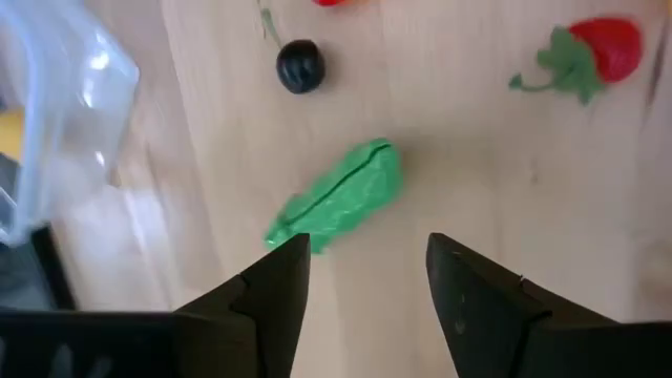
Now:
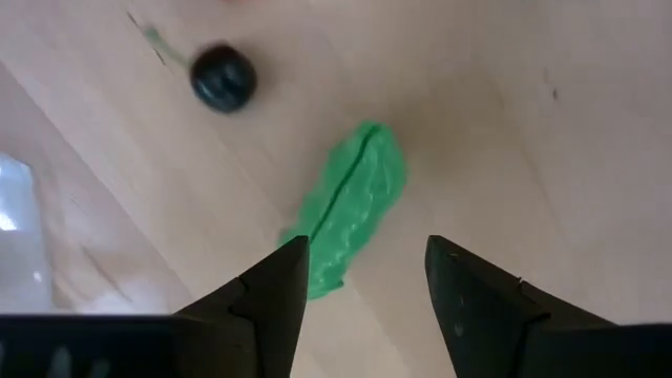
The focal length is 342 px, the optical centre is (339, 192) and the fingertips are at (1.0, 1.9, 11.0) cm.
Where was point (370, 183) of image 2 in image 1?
[370, 184]
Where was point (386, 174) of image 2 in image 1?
[384, 181]
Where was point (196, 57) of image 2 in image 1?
[289, 44]
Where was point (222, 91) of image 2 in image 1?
[296, 76]
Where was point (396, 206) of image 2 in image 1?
[386, 208]
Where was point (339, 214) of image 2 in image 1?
[339, 195]
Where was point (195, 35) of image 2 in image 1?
[296, 27]
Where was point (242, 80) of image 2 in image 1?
[313, 72]
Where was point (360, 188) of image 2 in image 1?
[361, 184]
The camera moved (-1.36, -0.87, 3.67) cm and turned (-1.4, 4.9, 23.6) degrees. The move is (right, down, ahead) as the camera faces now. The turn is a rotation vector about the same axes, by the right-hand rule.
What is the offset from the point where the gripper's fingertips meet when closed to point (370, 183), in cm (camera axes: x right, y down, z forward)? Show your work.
In image 1: (370, 184)
Lens distortion: small
Corrected for the turn = (370, 184) rotated by (1.4, -4.9, -23.6) degrees = (334, 170)
Shift in x = 334 - 370 = -36 px
Pixels from centre = 334 - 339 = -5 px
Depth = (focal length * move right - pixels from centre * move ahead) / shift = (342 * (-1.36) - (-5) * 3.67) / (-36) = (-465.12 - (-18.35)) / (-36) = -446.77 / (-36) = 12.4 cm
Right of the camera = (x - centre x) * depth / focal length = (370 - 339) * 12.4 / 342 = 1.1 cm
Down from the camera = (y - centre y) * depth / focal length = (183 - 192) * 12.4 / 342 = -0.3 cm
From the fingertips = (right, down, depth) - fingertips = (1.1, -0.3, 12.4) - (1.0, 1.9, 11.0) = (0.1, -2.2, 1.4) cm
If I closed now, would that point be between the fingertips? no
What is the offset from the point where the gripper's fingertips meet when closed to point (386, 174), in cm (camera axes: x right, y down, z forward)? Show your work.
In image 1: (384, 181)
Lens distortion: small
Corrected for the turn = (384, 181) rotated by (1.4, -4.9, -23.6) degrees = (346, 162)
Shift in x = 346 - 386 = -40 px
Pixels from centre = 346 - 339 = 7 px
Depth = (focal length * move right - pixels from centre * move ahead) / shift = (342 * (-1.36) - 7 * 3.67) / (-40) = (-465.12 - 25.69) / (-40) = -490.81 / (-40) = 12.3 cm
Right of the camera = (x - centre x) * depth / focal length = (386 - 339) * 12.3 / 342 = 1.7 cm
Down from the camera = (y - centre y) * depth / focal length = (174 - 192) * 12.3 / 342 = -0.6 cm
From the fingertips = (right, down, depth) - fingertips = (1.7, -0.6, 12.3) - (1.0, 1.9, 11.0) = (0.7, -2.5, 1.3) cm
If I closed now, would that point be between the fingertips? no
